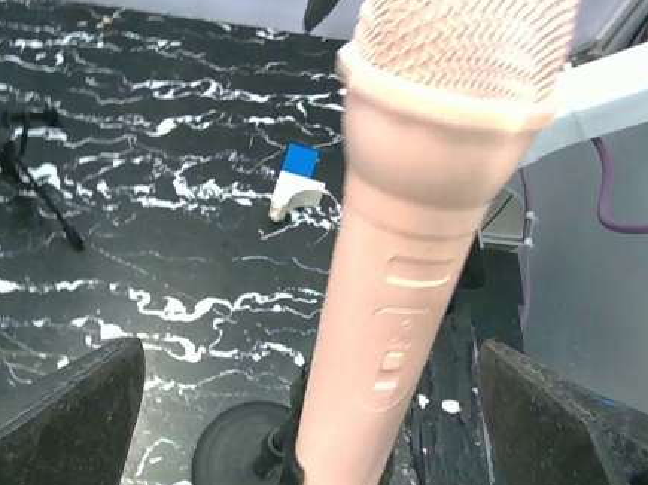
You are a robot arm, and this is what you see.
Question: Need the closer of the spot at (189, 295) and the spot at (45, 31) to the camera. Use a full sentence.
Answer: When the spot at (189, 295) and the spot at (45, 31) are compared by distance to the camera, the closer is the spot at (189, 295).

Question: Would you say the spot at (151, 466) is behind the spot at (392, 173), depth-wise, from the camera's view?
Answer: Yep.

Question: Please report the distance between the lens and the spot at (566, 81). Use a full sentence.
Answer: The spot at (566, 81) appears at a camera distance of 51.1 cm.

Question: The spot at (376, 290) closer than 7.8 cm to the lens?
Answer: Nope.

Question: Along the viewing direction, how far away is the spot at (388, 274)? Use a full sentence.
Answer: The range from the camera to the spot at (388, 274) is 14.5 cm.

